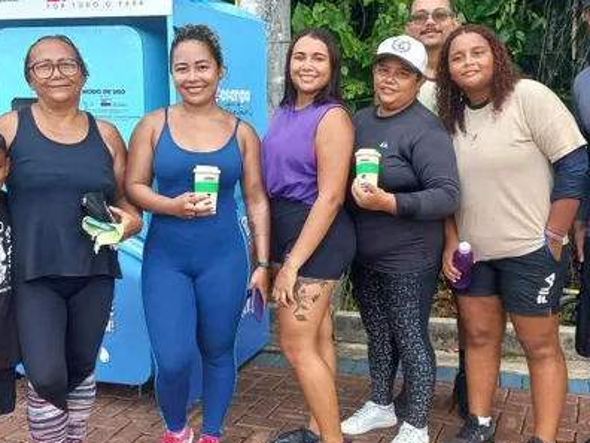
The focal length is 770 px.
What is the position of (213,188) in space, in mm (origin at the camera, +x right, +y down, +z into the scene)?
(-316, -128, 3014)

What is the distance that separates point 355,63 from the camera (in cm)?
609

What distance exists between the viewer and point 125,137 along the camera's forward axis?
13.3 feet

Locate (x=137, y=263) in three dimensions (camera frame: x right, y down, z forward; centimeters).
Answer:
(-82, 22, 404)

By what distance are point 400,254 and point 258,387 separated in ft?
5.36

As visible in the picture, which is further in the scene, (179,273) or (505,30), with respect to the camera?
(505,30)

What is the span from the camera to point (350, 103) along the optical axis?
6.12 metres

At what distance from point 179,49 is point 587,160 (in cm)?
173

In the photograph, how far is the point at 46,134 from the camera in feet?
9.76

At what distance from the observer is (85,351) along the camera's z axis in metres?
3.11

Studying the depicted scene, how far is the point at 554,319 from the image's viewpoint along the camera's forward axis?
10.9 ft

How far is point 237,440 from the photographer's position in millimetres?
3812

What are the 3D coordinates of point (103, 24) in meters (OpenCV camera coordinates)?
(-1.01, -1.04, 4.11)

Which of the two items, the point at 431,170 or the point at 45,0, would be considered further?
the point at 45,0

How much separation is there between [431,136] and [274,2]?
2.34 meters

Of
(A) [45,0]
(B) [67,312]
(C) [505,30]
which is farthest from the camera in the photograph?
(C) [505,30]

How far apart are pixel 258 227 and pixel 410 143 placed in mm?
734

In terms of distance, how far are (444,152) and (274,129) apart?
72 cm

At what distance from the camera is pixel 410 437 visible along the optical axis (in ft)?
11.7

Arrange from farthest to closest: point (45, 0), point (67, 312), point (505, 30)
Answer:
point (505, 30)
point (45, 0)
point (67, 312)

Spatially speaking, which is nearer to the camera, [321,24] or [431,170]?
[431,170]

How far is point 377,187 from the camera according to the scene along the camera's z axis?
10.3ft

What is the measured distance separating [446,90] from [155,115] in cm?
126
